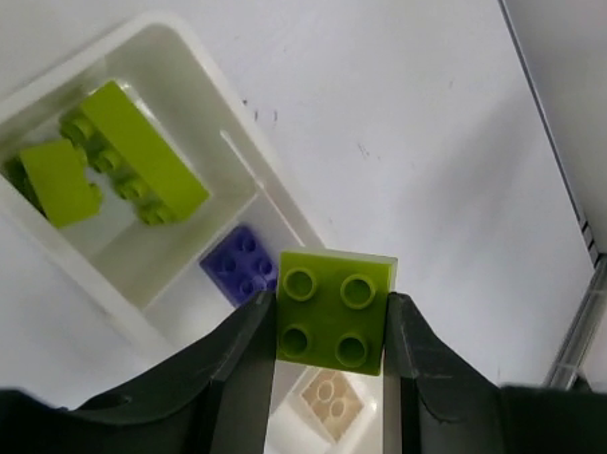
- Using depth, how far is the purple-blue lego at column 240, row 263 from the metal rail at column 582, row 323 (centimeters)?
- 47.4 centimeters
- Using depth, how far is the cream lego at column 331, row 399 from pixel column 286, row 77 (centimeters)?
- 19.6 centimeters
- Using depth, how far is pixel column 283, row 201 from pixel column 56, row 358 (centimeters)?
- 12.4 centimeters
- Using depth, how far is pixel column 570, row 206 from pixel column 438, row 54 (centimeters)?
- 26.8 centimeters
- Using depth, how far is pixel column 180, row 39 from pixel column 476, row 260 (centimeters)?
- 32.4 centimeters
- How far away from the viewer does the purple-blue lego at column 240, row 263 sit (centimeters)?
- 28.5 centimeters
